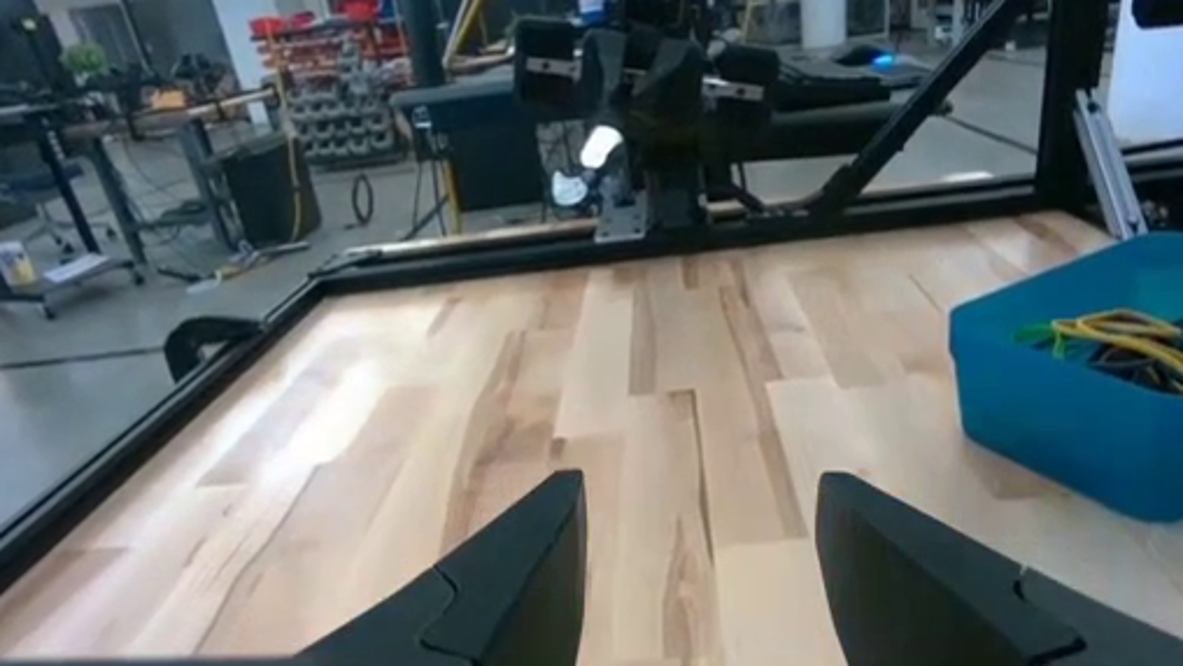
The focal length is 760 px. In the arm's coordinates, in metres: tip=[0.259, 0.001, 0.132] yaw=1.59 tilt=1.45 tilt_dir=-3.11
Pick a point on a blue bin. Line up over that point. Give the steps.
Blue bin: pixel (1149, 448)
Spot straight below the gripper: below the picture
Error right in the picture ≈ 0.160 m
Error up in the picture ≈ 0.132 m
Picture right, in the arm's axes = (cos(yaw), sin(yaw)) = (cos(1.59), sin(1.59)) = (-0.019, 1.000)
Picture up, in the arm's axes = (-sin(yaw), cos(yaw)) = (-1.000, -0.019)
Move = error right × picture right + error up × picture up = 0.160 × (-0.019, 1.000) + 0.132 × (-1.000, -0.019) = (-0.135, 0.157) m
New position = tip + move = (0.259, 0.001) + (-0.135, 0.157) = (0.124, 0.158) m
Distance to move = √((-0.135)² + 0.157²) = 0.207 m
Lined up before the move (within 0.02 m)? 0.207 ≥ 0.02, so no
